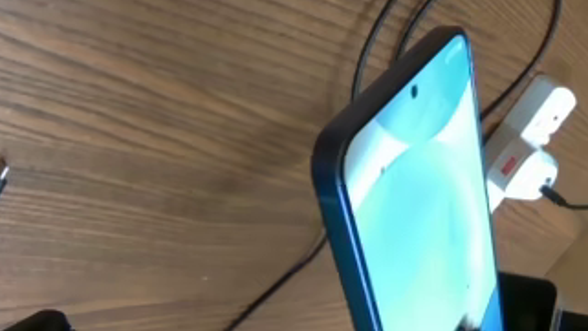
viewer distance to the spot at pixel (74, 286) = 38.5 cm
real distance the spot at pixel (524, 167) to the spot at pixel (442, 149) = 37.2 cm
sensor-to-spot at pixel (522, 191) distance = 51.0 cm
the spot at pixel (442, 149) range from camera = 15.7 cm
